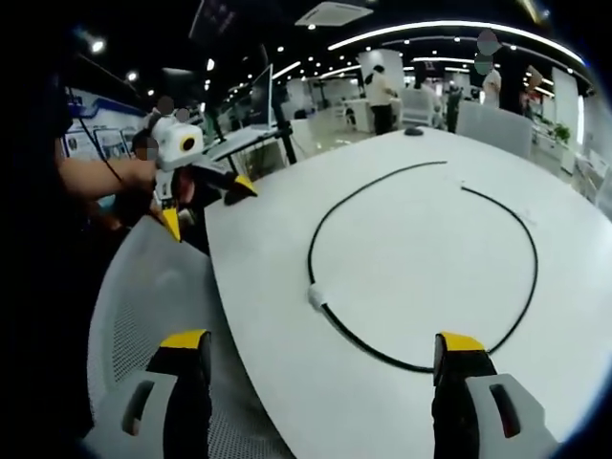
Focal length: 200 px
<question>Is it the spot at pixel [455, 145] or the spot at pixel [169, 281] that's farther from the camera?</question>
<answer>spot at pixel [455, 145]</answer>
<question>Please verify whether the lens is less than 10 inches from the spot at pixel [294, 183]. Answer yes or no.</question>
<answer>no</answer>
<question>Depth comparison between the spot at pixel [310, 319] and the spot at pixel [257, 116]: which is farther?</question>
<answer>spot at pixel [257, 116]</answer>
